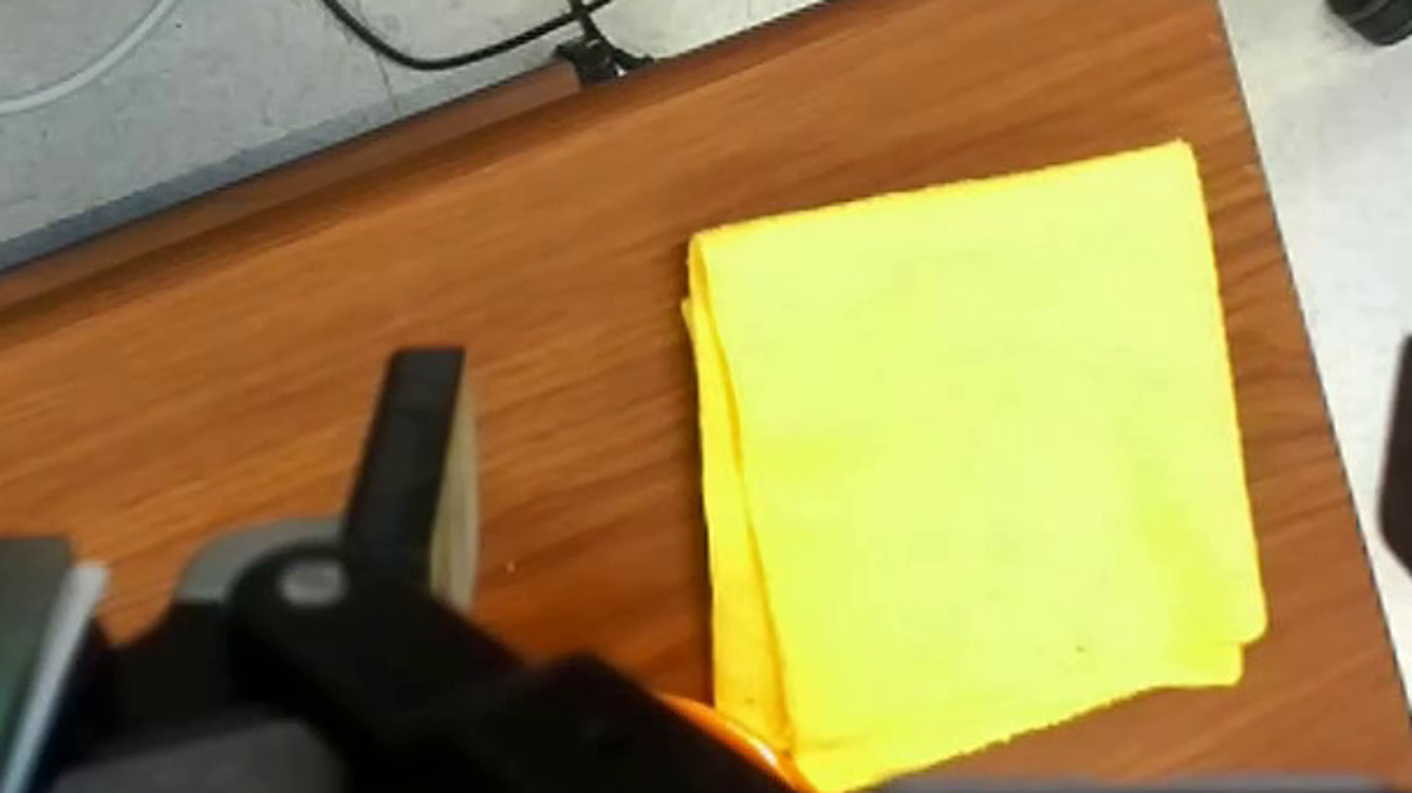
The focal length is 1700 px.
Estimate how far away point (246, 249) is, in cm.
43.2
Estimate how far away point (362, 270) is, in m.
0.44
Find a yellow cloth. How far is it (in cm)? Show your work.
Location: (977, 490)
Edges: (912, 192), (1011, 735)
Size in pixels = sqrt((1011 - 912)^2 + (735 - 192)^2) = 552 px
Physical size: about 15.7 cm
Distance from the camera = focal length * physical size / size in pixels = 1700 * 15.7 / 552 = 48.4 cm
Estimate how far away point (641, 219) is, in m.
0.45
